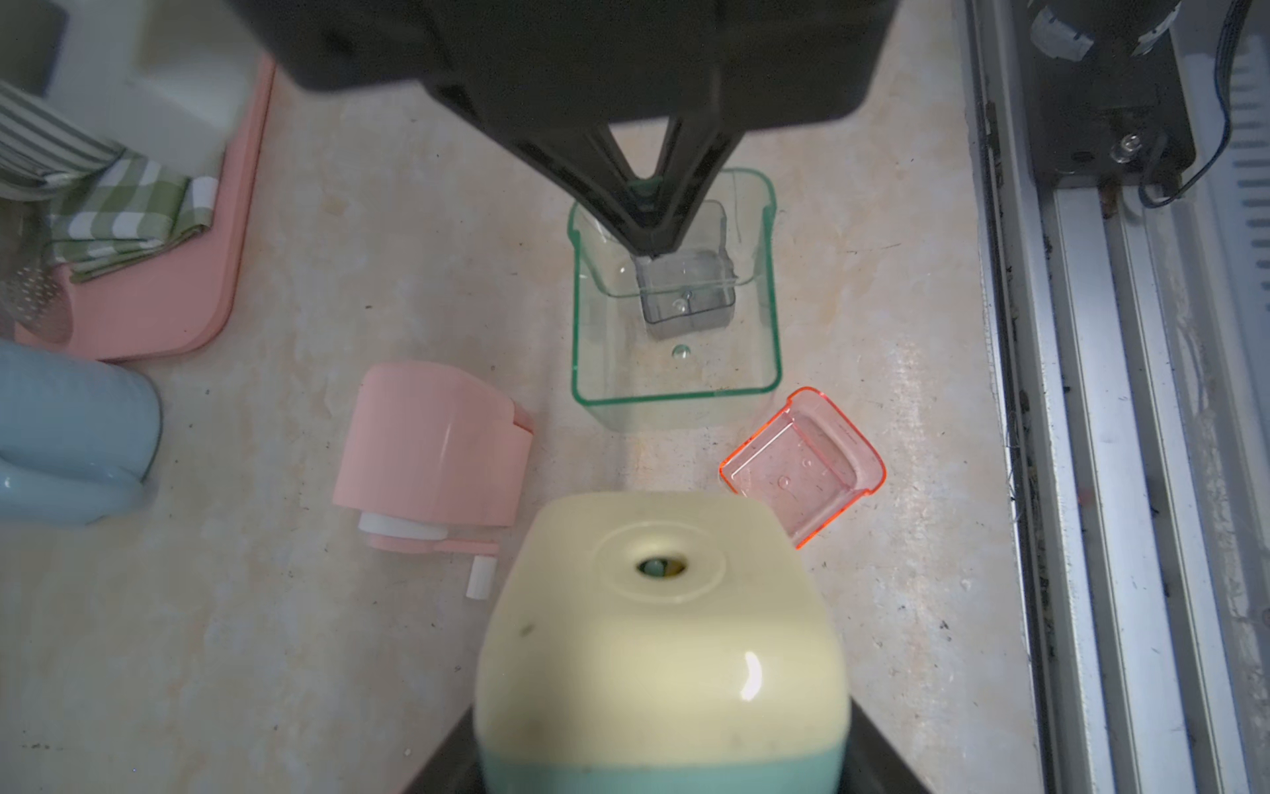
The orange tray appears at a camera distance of 9 inches.
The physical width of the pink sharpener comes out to 3 inches.
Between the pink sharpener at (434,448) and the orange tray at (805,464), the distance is 7 inches.
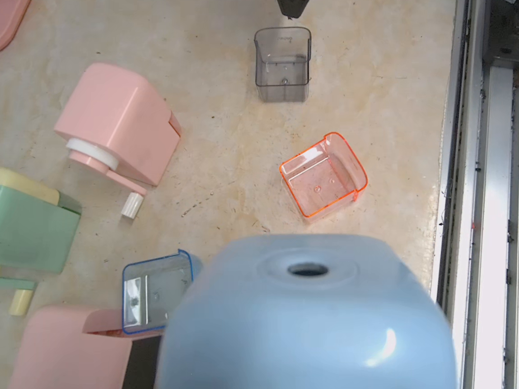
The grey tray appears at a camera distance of 12 inches.
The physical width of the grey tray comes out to 2 inches.
